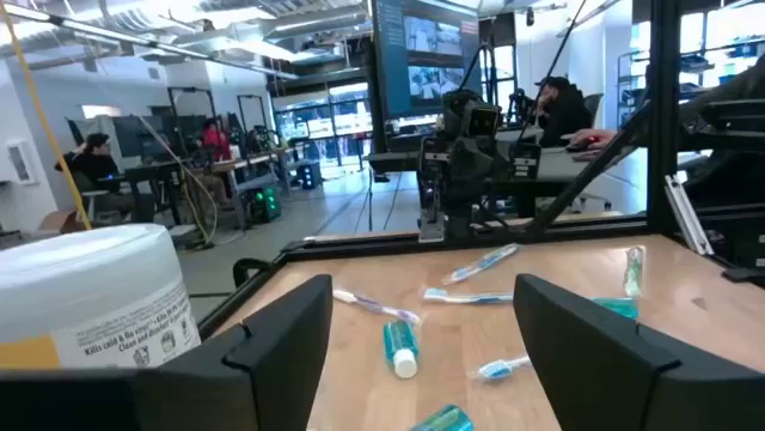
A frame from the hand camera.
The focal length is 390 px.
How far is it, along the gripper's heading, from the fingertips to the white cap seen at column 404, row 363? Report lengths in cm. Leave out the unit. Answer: 23.0
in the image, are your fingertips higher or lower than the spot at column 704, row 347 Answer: higher
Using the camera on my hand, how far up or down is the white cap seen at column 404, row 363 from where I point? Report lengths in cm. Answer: down by 22.2
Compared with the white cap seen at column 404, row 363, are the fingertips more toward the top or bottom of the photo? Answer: top
